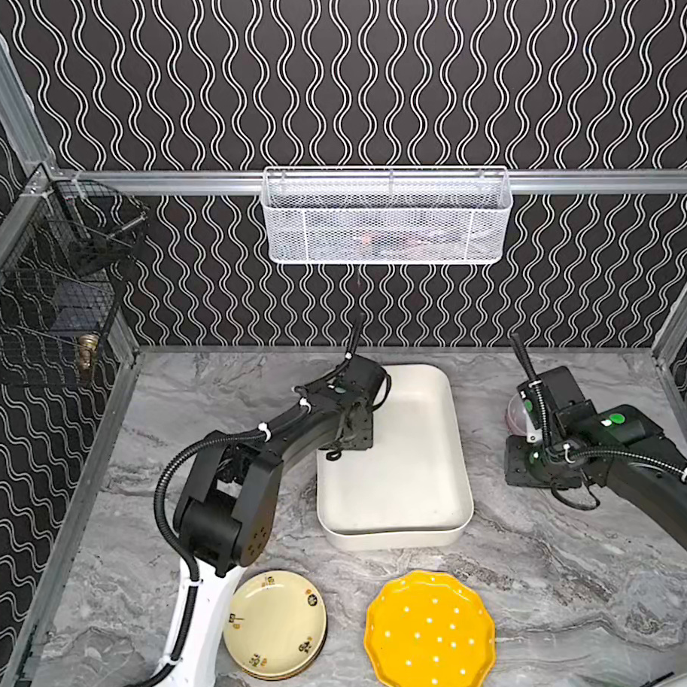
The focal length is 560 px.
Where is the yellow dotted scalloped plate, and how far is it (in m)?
(435, 618), 0.859 m
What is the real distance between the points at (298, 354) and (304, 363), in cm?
2.5
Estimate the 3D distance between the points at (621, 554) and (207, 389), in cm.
83.6
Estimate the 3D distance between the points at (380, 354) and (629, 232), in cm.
53.7
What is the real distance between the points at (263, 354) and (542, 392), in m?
0.708
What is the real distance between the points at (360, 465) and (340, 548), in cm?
17.7
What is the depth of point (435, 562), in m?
0.925
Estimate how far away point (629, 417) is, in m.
0.592
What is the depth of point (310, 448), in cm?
71.1
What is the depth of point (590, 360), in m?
1.215
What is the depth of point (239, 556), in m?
0.583
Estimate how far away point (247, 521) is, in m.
0.582
